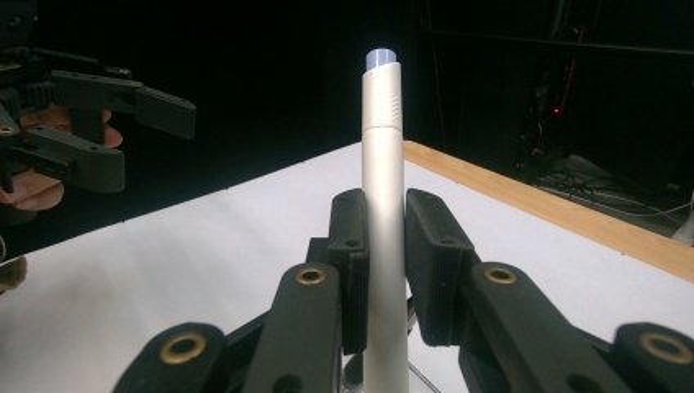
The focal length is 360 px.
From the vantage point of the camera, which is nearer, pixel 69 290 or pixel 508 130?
pixel 69 290

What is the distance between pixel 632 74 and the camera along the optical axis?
1508 millimetres

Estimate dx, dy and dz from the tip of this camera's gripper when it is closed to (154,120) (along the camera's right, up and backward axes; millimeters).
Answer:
(-140, 61, -130)

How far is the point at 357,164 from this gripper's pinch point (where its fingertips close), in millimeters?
438

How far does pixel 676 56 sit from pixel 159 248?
1.122m

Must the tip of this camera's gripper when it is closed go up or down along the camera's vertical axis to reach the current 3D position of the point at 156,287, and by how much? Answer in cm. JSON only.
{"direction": "down", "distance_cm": 7.5}

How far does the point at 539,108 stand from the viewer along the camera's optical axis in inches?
69.22

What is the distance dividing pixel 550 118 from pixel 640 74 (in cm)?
41.0

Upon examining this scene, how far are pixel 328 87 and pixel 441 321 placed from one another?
1014 millimetres

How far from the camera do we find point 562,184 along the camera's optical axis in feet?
5.849

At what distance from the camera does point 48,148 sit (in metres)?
0.167

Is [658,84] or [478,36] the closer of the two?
[478,36]

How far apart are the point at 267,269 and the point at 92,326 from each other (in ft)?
0.488

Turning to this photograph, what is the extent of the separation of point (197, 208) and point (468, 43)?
1205 mm

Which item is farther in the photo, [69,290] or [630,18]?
[630,18]

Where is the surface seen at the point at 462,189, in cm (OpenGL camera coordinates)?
(15.3, 1.1, -46.6)

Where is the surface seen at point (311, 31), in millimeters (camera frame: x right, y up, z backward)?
(-91, 437, -934)

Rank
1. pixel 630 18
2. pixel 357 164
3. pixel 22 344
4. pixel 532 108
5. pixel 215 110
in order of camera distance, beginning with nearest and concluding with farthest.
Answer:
pixel 22 344
pixel 357 164
pixel 215 110
pixel 630 18
pixel 532 108

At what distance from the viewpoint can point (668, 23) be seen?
1306 mm

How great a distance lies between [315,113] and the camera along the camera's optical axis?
1.013 metres

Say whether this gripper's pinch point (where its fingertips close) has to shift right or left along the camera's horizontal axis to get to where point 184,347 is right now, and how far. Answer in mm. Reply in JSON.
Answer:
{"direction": "left", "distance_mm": 33}

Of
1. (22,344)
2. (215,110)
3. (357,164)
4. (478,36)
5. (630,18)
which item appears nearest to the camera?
(22,344)

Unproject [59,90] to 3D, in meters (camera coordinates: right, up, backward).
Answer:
(-0.177, 0.066, -0.217)

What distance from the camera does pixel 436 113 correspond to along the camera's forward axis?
4.900 ft

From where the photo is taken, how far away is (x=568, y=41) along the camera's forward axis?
1.013 metres

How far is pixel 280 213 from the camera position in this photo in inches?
17.01

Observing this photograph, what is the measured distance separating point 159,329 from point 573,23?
6.338 ft
